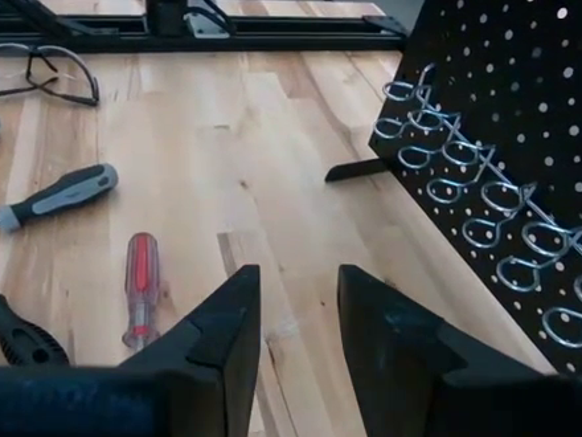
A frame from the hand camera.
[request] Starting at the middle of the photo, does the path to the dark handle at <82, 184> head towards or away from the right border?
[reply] Away from
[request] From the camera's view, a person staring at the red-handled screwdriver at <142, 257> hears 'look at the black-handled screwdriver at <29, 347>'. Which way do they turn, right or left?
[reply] Left
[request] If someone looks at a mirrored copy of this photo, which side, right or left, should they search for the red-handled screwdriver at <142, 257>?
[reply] Right
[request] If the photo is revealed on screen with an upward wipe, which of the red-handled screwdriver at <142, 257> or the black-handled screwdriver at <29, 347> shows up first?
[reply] The black-handled screwdriver
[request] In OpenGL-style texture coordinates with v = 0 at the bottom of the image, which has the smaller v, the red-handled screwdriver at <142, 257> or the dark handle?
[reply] The red-handled screwdriver
